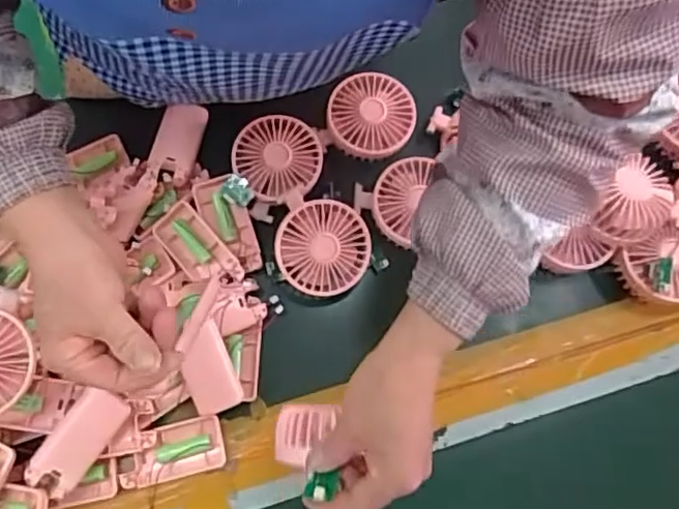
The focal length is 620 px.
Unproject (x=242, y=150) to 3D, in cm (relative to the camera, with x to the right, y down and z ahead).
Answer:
(-9.9, -10.6, 61.0)

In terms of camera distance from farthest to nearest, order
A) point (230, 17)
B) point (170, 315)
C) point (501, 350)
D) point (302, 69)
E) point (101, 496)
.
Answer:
point (501, 350) > point (101, 496) > point (302, 69) > point (170, 315) > point (230, 17)

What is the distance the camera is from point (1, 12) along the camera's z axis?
352 millimetres

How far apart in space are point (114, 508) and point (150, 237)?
0.239 metres

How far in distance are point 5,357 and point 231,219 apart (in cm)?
22.4

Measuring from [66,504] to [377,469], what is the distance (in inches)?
12.42

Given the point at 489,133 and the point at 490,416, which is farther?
the point at 490,416

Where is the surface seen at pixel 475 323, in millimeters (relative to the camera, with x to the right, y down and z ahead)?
(83, 41, 400)

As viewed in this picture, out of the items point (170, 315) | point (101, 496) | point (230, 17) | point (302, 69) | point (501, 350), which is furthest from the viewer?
point (501, 350)

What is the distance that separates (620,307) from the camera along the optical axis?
634 millimetres

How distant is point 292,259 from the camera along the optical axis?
22.56 inches

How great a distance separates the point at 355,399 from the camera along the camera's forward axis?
404 millimetres

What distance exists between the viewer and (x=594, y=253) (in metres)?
0.610

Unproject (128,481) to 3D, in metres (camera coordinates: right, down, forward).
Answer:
(-0.191, 0.201, 0.564)

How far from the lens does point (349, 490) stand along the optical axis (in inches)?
16.32

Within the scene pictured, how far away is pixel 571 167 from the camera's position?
14.44 inches

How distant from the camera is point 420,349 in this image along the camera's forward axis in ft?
1.297

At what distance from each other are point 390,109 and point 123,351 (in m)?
0.376

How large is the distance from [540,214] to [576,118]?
6.1 centimetres

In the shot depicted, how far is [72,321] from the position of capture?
14.09 inches

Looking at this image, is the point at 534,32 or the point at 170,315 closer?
the point at 534,32

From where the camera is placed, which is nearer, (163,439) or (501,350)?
(163,439)

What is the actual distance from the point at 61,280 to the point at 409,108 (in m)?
0.393
